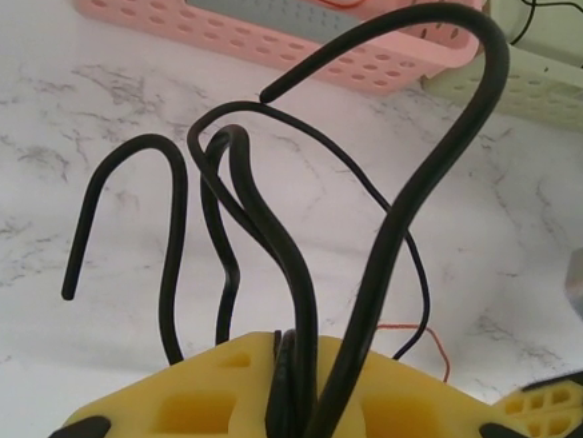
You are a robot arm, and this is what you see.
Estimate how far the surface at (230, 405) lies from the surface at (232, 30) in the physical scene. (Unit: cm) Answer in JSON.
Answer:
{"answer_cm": 23.2}
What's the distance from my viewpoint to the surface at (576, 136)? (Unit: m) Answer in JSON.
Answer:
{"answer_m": 0.377}
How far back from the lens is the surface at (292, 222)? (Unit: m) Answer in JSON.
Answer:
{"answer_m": 0.303}
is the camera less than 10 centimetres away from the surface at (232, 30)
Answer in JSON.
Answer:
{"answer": false}
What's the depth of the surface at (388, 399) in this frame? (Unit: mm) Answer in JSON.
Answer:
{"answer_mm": 72}
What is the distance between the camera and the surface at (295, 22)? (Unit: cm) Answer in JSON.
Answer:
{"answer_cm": 23.1}
